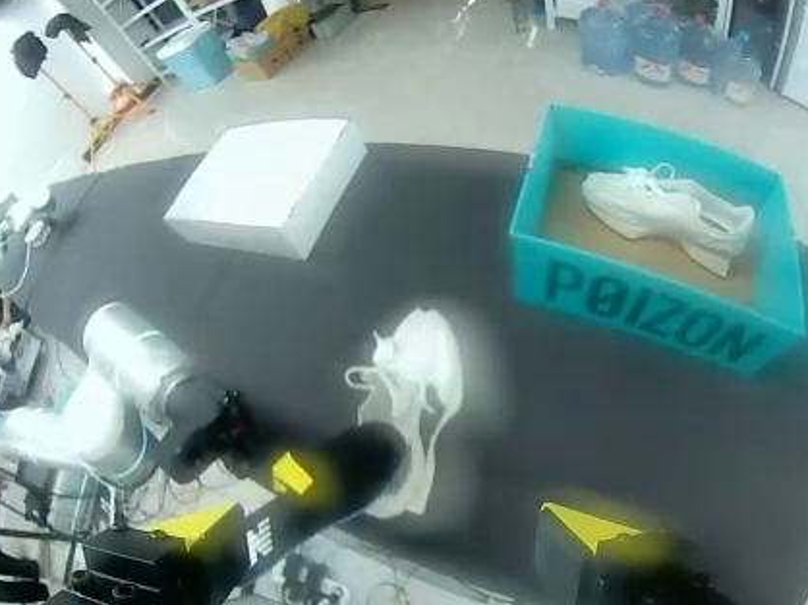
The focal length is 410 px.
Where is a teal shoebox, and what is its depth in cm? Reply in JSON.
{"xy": [644, 288], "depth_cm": 41.4}
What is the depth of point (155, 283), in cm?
85.6
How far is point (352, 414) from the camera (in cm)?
60.2
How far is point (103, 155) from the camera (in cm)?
328.9
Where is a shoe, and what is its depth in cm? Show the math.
Position in the image: (412, 381)
Endpoints: (396, 326), (426, 508)
Apparent size = √((426 − 396)² + (508 − 326)²) = 184 px
True size ≈ 24.9 cm
Depth = focal length × true size ÷ apparent size = 410 × 24.9 ÷ 184 = 55.5 cm
